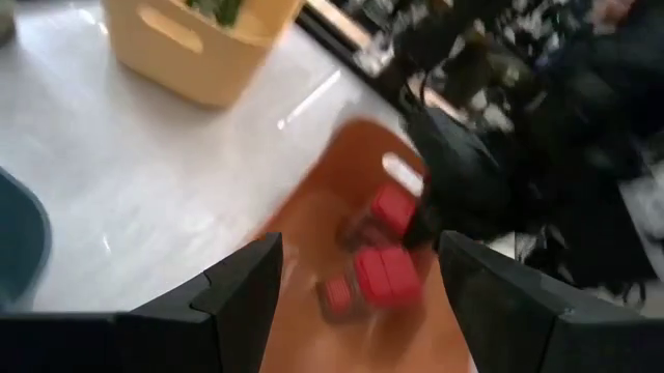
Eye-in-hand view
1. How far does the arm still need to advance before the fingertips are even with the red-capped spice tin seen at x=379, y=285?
~150 millimetres
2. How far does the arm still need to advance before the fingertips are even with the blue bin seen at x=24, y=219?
~55 millimetres
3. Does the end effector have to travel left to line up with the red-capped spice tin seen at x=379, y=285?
no
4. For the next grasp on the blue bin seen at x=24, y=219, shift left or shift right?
left
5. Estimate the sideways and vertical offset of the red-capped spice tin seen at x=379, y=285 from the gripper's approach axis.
right 28 millimetres, down 123 millimetres
